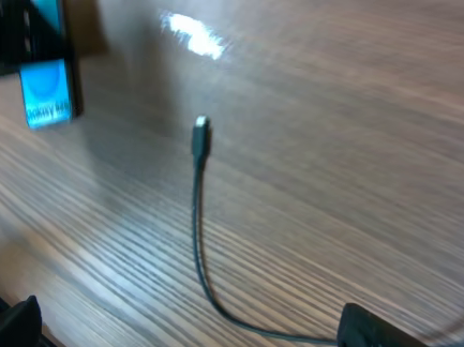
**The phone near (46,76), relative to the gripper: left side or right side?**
The side of the gripper that the phone near (46,76) is on is the left.

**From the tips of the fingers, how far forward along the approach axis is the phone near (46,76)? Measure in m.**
Along the tool axis, the phone near (46,76) sits beyond the tool tip by 0.28 metres.

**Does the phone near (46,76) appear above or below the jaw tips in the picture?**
In the picture, the phone near (46,76) is above the jaw tips.

